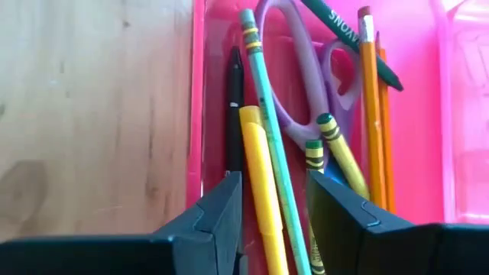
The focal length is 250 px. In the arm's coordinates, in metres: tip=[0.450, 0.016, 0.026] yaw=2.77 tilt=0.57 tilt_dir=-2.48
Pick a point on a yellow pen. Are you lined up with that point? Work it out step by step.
Yellow pen: pixel (256, 176)
Going straight down, the gripper lands at: (264, 180)
Error right in the image: about -0.003 m
Error up in the image: about 0.003 m
Image right, in the arm's axes = (cos(yaw), sin(yaw)) = (cos(2.77), sin(2.77)) = (-0.932, 0.363)
Image up, in the arm's axes = (-sin(yaw), cos(yaw)) = (-0.363, -0.932)
Move = error right * image right + error up * image up = -0.003 * (-0.932, 0.363) + 0.003 * (-0.363, -0.932) = (0.002, -0.004) m
Target = tip + move = (0.450, 0.016) + (0.002, -0.004) = (0.452, 0.012) m
Length of the move = sqrt(0.002^2 + (-0.004)^2) = 0.004 m
Lined up (within 0.02 m)? 0.004 < 0.02, so yes
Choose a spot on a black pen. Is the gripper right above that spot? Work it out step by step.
Black pen: pixel (234, 107)
Going straight down, the gripper lands at: (264, 180)
Error right in the image: about -0.014 m
Error up in the image: about 0.036 m
Image right, in the arm's axes = (cos(yaw), sin(yaw)) = (cos(2.77), sin(2.77)) = (-0.932, 0.363)
Image up, in the arm's axes = (-sin(yaw), cos(yaw)) = (-0.363, -0.932)
Move = error right * image right + error up * image up = -0.014 * (-0.932, 0.363) + 0.036 * (-0.363, -0.932) = (0.000, -0.039) m
Target = tip + move = (0.450, 0.016) + (0.000, -0.039) = (0.450, -0.023) m
Length of the move = sqrt(0.000^2 + (-0.039)^2) = 0.039 m
Lined up (within 0.02 m)? 0.039 >= 0.02, so no
